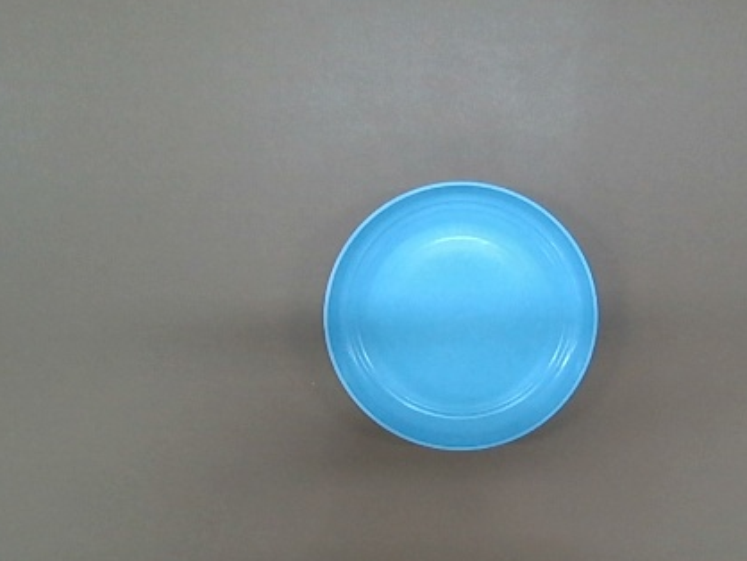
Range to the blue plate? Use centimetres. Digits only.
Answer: 52.0
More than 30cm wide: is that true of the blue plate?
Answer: no
